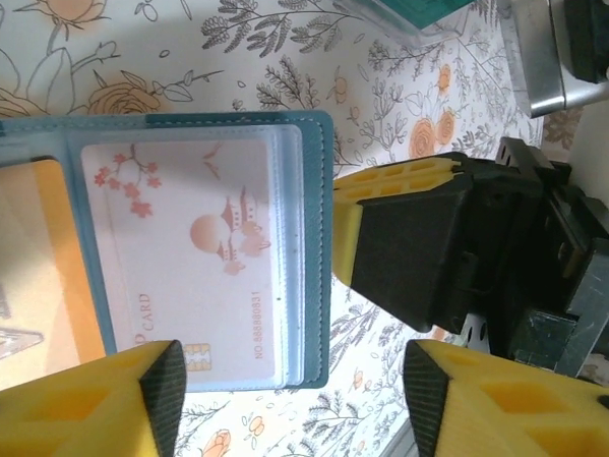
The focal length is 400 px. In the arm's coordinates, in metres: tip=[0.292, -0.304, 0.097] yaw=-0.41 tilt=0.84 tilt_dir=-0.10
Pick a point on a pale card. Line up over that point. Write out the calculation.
Pale card: pixel (193, 264)
Going straight down, the gripper lands at: (182, 299)
Error right in the image: about 0.004 m
Error up in the image: about 0.011 m
Image right, in the arm's axes = (cos(yaw), sin(yaw)) = (cos(-0.41), sin(-0.41)) = (0.917, -0.399)
Image up, in the arm's axes = (-sin(yaw), cos(yaw)) = (0.399, 0.917)
Move = error right * image right + error up * image up = 0.004 * (0.917, -0.399) + 0.011 * (0.399, 0.917) = (0.008, 0.008) m
New position = tip + move = (0.292, -0.304) + (0.008, 0.008) = (0.300, -0.296) m
Distance to move = sqrt(0.008^2 + 0.008^2) = 0.011 m
Lined up before the move (within 0.02 m)? 0.011 < 0.02, so yes
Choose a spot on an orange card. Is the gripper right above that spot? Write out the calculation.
Orange card: pixel (19, 264)
Going straight down, the gripper lands at: (182, 299)
Error right in the image: about -0.038 m
Error up in the image: about 0.018 m
Image right, in the arm's axes = (cos(yaw), sin(yaw)) = (cos(-0.41), sin(-0.41)) = (0.917, -0.399)
Image up, in the arm's axes = (-sin(yaw), cos(yaw)) = (0.399, 0.917)
Move = error right * image right + error up * image up = -0.038 * (0.917, -0.399) + 0.018 * (0.399, 0.917) = (-0.028, 0.032) m
New position = tip + move = (0.292, -0.304) + (-0.028, 0.032) = (0.264, -0.272) m
Distance to move = sqrt((-0.028)^2 + 0.032^2) = 0.043 m
Lined up (within 0.02 m)? 0.043 >= 0.02, so no
